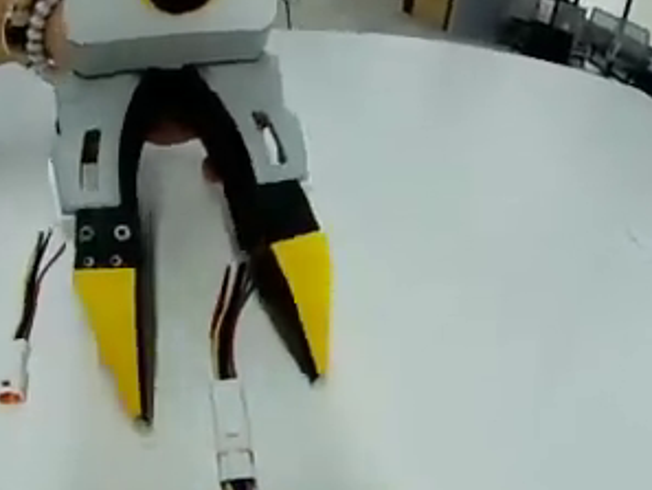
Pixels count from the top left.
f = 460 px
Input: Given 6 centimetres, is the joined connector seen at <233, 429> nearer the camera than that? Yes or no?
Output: no
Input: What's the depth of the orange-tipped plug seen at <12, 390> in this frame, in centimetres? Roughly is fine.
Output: approximately 13 centimetres
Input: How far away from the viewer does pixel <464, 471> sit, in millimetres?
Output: approximately 132 millimetres
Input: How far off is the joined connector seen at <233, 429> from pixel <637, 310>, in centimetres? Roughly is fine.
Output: approximately 22 centimetres
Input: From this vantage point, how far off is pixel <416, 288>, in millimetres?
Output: approximately 197 millimetres
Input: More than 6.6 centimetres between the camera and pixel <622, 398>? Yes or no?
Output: yes
